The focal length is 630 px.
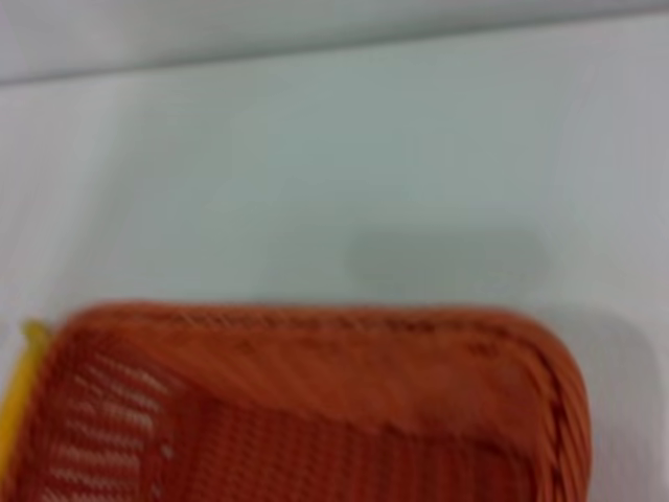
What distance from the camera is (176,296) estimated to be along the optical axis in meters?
0.439

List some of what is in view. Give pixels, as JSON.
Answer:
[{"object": "basket", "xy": [313, 418]}]
